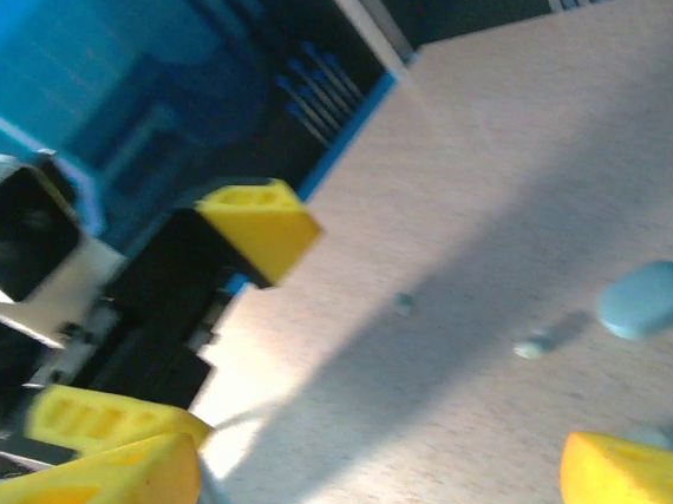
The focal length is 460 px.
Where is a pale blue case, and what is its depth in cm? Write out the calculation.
Pixel: (648, 299)
Edges: (634, 271), (662, 328)
Size in pixels = √((662 − 634)² + (328 − 271)²) = 64 px
True size ≈ 4.1 cm
Distance = focal length × true size / size in pixels = 460 × 4.1 / 64 = 29.5 cm
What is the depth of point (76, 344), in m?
0.19
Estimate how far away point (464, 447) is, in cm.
34.4
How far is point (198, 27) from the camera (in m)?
0.66
